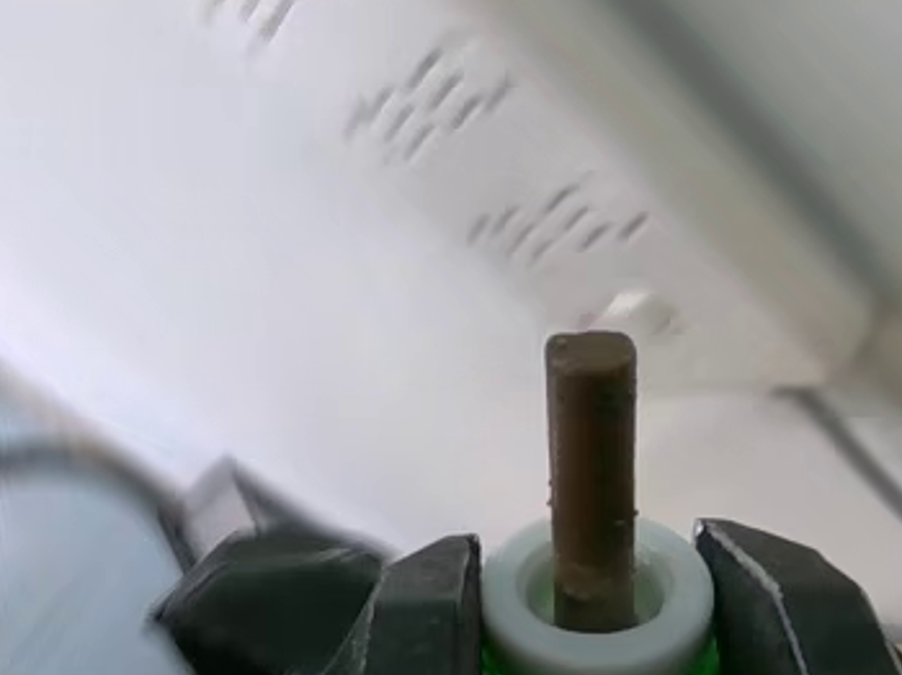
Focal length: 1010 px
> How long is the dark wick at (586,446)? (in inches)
1.0
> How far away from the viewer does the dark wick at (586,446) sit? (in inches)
3.2
